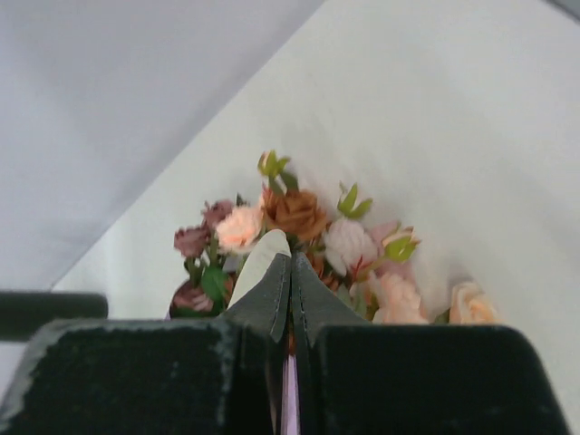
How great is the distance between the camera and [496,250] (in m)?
0.295

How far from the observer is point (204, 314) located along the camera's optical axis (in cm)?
35.4

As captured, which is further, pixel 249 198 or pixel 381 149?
pixel 249 198

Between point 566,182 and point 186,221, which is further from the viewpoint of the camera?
point 186,221

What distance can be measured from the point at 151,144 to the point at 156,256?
201mm

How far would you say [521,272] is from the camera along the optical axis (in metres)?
0.279

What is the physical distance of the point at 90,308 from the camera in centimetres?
62.3

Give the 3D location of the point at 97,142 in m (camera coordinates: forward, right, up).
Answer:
(0.590, -0.336, 0.128)

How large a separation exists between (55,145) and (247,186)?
341mm

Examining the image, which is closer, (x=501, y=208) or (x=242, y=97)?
(x=501, y=208)

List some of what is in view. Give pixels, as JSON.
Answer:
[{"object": "ribbon", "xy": [265, 254]}]

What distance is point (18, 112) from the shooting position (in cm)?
51.0

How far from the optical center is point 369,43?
17.53 inches

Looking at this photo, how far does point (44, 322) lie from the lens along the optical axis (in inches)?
22.45

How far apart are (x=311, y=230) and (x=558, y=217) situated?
0.661 feet

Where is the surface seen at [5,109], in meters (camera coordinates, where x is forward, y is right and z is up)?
(0.501, -0.420, 0.157)

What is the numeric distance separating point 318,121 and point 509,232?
265 mm

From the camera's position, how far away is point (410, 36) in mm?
410
